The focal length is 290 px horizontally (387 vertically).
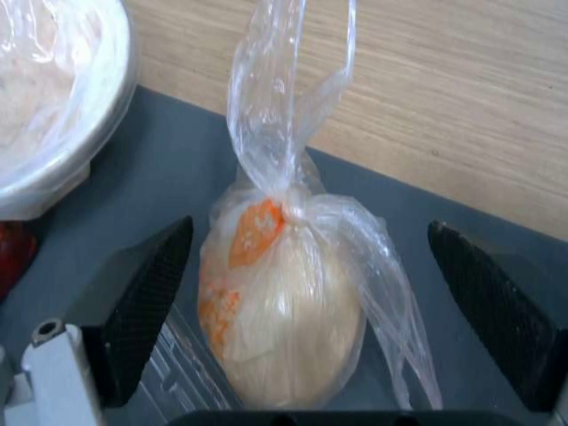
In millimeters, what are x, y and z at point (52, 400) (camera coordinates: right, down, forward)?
(-50, 30, 60)

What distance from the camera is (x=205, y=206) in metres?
0.184

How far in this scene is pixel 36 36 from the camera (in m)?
0.159

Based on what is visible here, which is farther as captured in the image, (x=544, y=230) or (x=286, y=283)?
(x=544, y=230)

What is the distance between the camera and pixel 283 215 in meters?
0.117

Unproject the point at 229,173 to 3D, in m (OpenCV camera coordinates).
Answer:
(-0.038, -0.021, 0.194)

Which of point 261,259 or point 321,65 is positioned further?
point 321,65

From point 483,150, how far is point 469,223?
0.054 metres

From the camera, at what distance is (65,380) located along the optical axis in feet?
0.204

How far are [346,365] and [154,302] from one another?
8.2 cm

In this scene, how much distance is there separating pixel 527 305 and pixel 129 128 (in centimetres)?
22.5

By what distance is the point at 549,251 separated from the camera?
184 millimetres

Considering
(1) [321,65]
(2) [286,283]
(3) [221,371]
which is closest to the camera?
(2) [286,283]

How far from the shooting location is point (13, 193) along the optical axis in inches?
4.34

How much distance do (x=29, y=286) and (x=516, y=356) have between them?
22.7cm

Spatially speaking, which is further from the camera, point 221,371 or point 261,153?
point 221,371

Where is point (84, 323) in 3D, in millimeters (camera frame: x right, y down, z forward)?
(-50, 21, 70)

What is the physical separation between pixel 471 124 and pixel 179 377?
9.47 inches

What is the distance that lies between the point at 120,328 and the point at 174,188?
12.1cm

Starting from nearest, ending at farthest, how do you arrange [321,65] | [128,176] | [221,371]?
[221,371] → [128,176] → [321,65]

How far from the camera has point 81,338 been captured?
69mm

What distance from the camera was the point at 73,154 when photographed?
118mm

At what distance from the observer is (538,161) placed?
0.211 m
